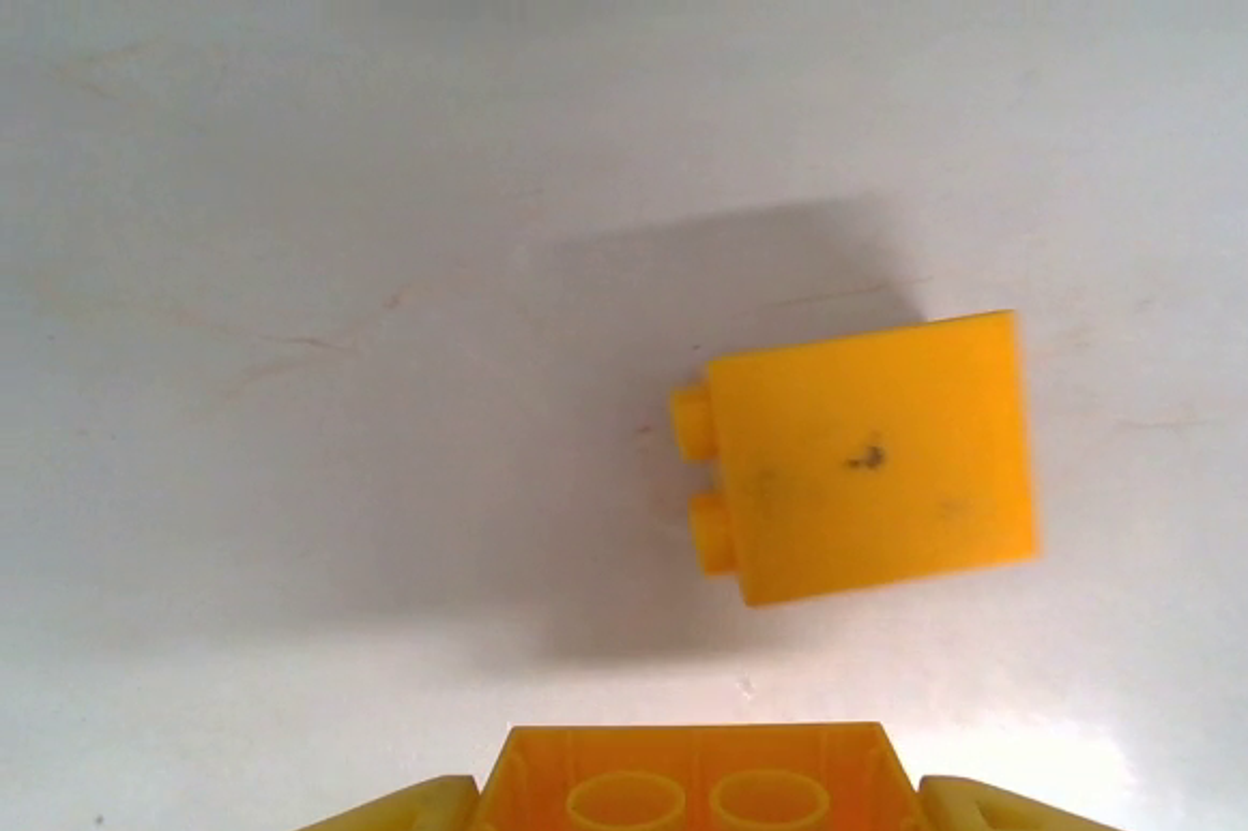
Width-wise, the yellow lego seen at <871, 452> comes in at 4 centimeters.
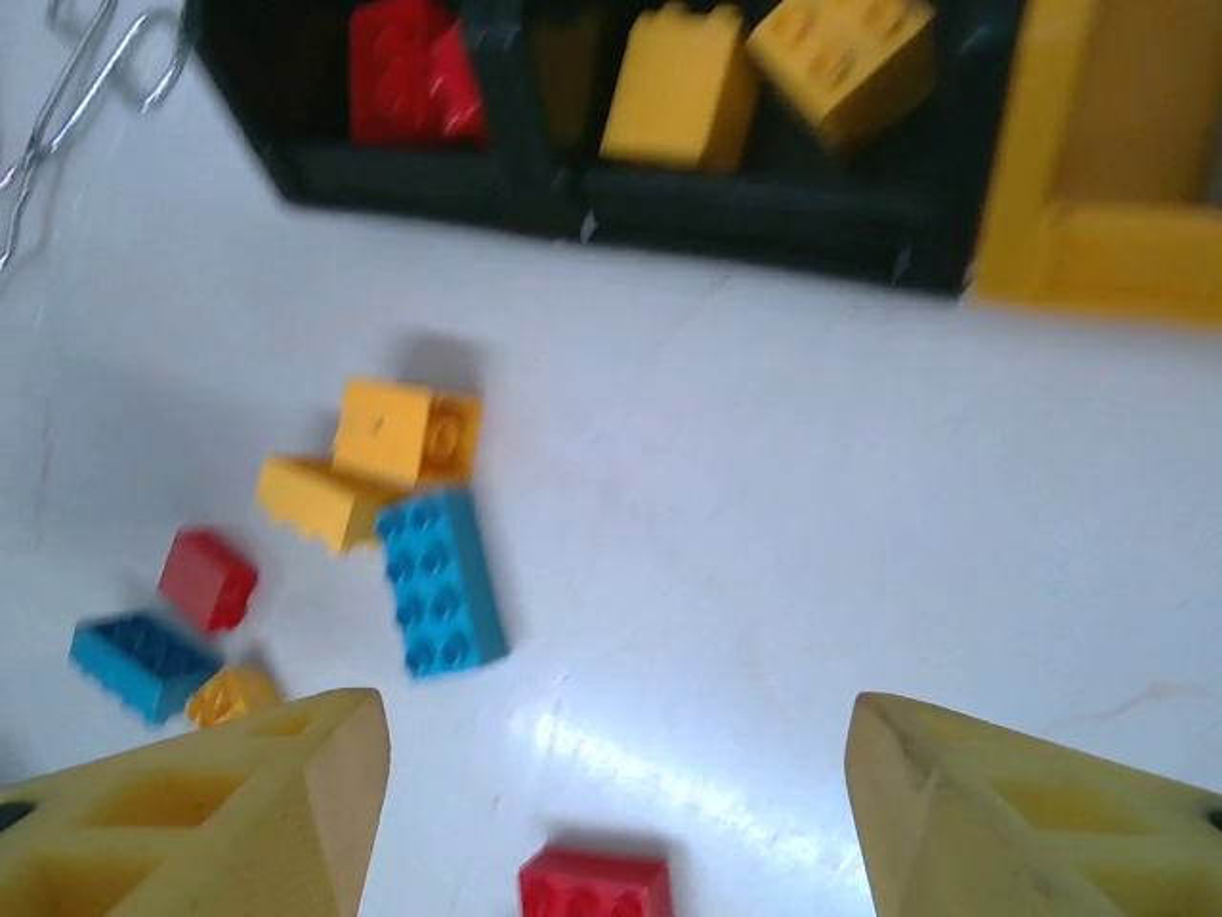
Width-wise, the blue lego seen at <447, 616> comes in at 3 centimeters.
